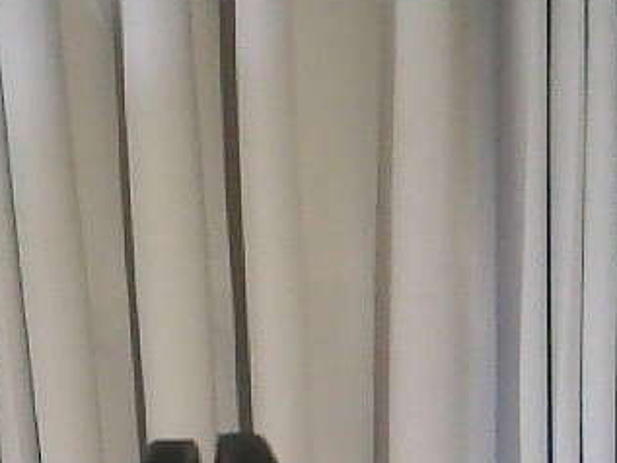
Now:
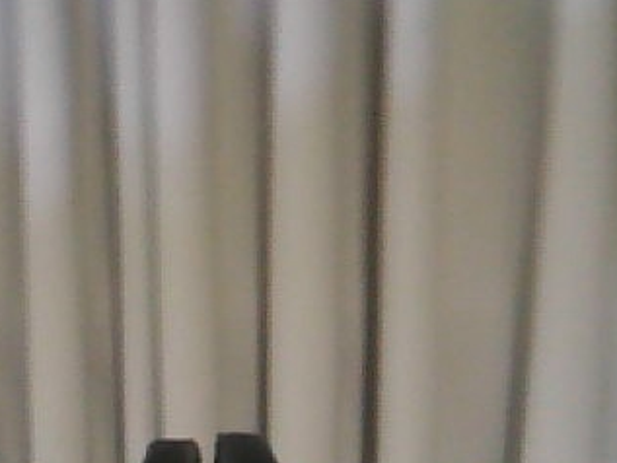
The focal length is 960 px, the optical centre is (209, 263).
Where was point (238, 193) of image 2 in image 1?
[99, 177]
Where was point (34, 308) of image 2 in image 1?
out of view
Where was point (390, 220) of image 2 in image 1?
[252, 194]
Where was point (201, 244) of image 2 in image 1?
[65, 231]
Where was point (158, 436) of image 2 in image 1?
[38, 430]
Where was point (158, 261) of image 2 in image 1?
[22, 252]
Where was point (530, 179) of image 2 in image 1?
[383, 144]
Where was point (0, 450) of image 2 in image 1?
out of view
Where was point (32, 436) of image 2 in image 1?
out of view
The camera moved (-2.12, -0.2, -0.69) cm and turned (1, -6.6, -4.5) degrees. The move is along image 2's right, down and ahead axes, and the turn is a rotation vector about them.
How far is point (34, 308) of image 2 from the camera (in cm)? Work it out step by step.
Same point in image 1: out of view, so can't triangulate
Depth: about 93.2 cm
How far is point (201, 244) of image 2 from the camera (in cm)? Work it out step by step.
Same point in image 1: (65, 231)
Lens distortion: small
With the camera's turn undone = (65, 231) rotated by (-1, 6.6, 4.5) degrees = (179, 241)
Shift in x = 179 - 201 = -22 px
Pixels from centre = 179 - 209 = -30 px
Depth = (focal length * move right - pixels from centre * move ahead) / shift = (960 * (-2.12) - (-30) * (-0.69)) / (-22) = (-2035.2 - 20.7) / (-22) = -2055.9 / (-22) = 93.5 cm
